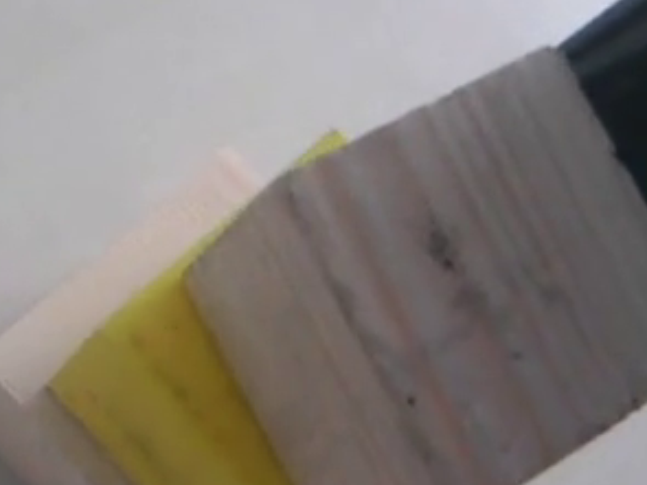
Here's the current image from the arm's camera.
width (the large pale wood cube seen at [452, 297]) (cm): 6
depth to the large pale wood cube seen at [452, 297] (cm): 14
